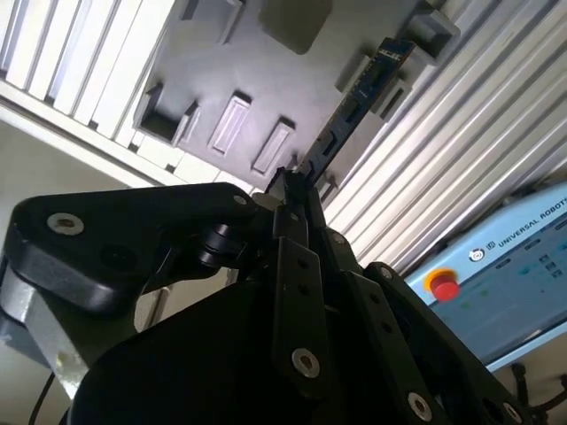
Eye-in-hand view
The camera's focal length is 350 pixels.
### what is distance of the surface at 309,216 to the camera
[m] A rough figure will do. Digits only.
0.14

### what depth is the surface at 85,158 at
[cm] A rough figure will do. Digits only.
34

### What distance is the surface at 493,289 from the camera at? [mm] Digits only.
415

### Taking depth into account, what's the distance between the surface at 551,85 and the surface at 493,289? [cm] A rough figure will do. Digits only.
23

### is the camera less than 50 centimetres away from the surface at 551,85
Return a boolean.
True

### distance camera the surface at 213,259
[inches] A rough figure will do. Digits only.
4

